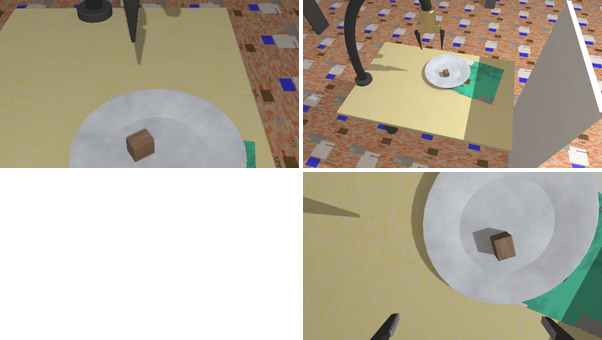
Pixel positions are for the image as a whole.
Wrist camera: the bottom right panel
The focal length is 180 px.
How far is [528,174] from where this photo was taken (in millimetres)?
265

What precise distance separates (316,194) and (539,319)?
1.473 feet

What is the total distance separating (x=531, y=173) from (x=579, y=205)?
89 mm

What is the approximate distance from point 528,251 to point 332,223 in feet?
1.077

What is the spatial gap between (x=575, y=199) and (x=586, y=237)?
0.205 feet

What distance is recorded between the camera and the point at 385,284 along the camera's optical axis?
0.333 meters

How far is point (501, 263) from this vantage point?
314 mm

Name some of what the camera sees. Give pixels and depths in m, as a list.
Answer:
- plate (517, 208): 0.282 m
- block (503, 245): 0.271 m

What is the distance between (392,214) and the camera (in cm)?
29.1

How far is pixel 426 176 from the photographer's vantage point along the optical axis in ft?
0.894

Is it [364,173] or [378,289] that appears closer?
[364,173]

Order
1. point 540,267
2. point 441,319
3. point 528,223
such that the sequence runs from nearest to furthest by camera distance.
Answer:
1. point 528,223
2. point 540,267
3. point 441,319

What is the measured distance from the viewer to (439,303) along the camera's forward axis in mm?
347

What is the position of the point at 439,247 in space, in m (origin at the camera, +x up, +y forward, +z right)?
(0.014, 0.292, -0.021)

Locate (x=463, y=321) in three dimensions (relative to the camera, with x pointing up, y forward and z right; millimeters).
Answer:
(-131, 361, 23)

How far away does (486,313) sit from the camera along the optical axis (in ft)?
1.165

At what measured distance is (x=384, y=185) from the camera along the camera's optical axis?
0.905 ft

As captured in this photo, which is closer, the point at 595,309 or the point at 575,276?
the point at 575,276
